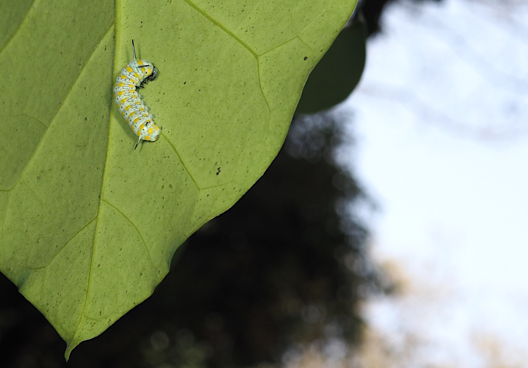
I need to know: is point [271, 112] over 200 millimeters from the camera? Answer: No
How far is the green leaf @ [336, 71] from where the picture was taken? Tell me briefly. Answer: Close to 171 millimeters.
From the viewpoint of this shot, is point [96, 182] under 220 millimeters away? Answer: Yes
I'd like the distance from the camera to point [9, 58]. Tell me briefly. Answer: Looks like 110 millimeters.
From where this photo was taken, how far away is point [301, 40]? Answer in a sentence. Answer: The camera is 106 millimeters from point [301, 40].
